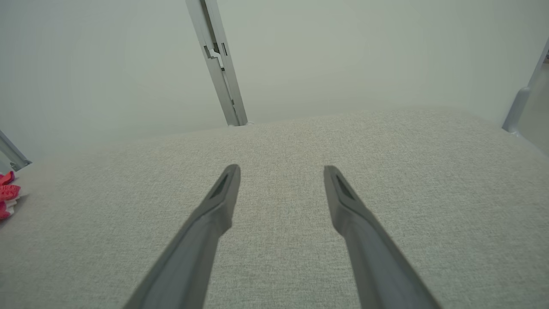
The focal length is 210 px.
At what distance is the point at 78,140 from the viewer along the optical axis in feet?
2.72

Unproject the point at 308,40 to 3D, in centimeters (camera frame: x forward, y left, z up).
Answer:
(60.1, -9.7, 32.3)

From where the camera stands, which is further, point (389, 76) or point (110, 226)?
point (389, 76)

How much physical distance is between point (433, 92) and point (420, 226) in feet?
2.14

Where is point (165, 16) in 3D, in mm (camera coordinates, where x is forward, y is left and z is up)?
(588, 309, 389)

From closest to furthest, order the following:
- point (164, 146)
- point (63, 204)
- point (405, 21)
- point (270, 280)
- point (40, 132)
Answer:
point (270, 280), point (63, 204), point (164, 146), point (405, 21), point (40, 132)

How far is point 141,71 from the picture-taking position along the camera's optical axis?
0.67 meters

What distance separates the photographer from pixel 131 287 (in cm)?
19.4

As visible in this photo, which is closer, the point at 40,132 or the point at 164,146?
the point at 164,146

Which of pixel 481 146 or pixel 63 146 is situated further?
pixel 63 146

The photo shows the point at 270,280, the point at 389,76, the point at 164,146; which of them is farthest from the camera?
the point at 389,76

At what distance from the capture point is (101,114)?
2.496 feet

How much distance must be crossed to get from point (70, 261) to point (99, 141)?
2.544 ft

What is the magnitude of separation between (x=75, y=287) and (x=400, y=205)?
342mm

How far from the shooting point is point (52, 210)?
307 mm

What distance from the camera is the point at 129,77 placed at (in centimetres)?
68.4

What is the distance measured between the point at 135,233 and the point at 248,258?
0.14 m

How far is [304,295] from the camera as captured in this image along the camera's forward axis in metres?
0.17

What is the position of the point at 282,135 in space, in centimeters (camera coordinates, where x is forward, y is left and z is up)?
(37.6, -1.5, 3.3)

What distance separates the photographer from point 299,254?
0.637 ft

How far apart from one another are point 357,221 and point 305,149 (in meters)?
0.25

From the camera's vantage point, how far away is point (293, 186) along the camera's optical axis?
0.26 m

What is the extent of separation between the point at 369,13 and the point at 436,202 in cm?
55.5
